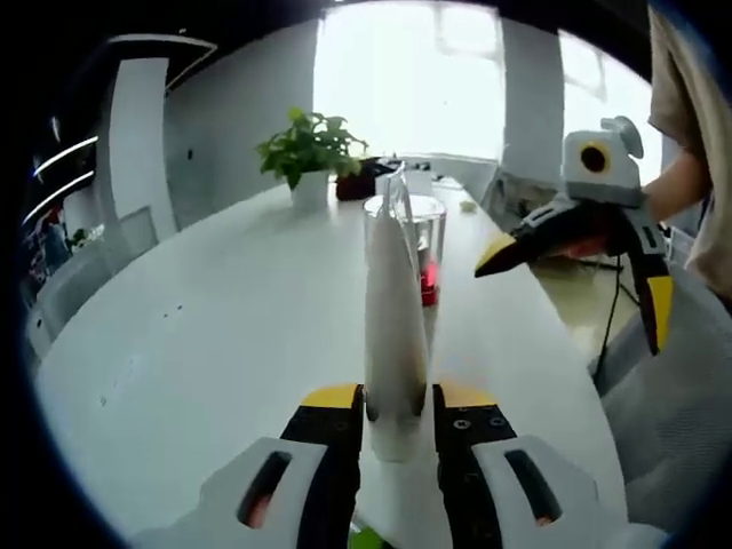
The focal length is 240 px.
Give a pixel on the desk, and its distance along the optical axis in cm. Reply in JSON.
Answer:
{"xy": [206, 333], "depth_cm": 25.1}

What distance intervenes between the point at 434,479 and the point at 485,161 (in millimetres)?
2272

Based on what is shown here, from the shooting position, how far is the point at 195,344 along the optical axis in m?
0.23

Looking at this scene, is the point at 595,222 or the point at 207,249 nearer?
the point at 595,222

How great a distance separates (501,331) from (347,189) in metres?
0.76

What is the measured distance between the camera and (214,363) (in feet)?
0.70

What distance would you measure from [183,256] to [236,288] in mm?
329

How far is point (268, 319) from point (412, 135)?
6.844 feet

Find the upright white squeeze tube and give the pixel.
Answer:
(391,326)

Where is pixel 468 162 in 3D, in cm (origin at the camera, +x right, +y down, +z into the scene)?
(68.1, -103.8, 187.5)

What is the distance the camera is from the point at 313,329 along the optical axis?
0.27m

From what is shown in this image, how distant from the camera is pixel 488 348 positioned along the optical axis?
249mm

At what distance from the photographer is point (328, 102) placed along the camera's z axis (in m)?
1.70

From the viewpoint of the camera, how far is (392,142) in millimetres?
1894

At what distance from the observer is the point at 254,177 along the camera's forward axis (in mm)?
2018

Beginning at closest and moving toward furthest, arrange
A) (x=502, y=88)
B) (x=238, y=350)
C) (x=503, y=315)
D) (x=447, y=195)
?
(x=238, y=350)
(x=503, y=315)
(x=447, y=195)
(x=502, y=88)

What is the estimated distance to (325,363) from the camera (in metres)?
0.23

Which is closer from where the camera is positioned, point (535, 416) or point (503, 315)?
point (535, 416)

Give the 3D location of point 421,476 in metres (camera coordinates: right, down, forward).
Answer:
(0.023, 0.144, 0.135)
